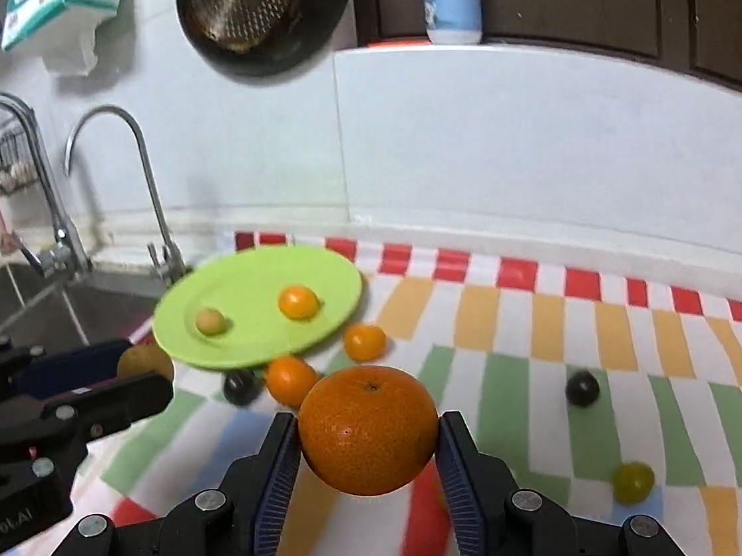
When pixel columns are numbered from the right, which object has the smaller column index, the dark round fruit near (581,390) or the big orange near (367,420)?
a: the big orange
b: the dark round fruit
b
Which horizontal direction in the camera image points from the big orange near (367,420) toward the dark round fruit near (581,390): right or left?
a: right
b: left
a
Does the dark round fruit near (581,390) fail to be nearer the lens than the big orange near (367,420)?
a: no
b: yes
b
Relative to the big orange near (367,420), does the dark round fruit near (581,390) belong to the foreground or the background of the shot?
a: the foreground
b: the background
b
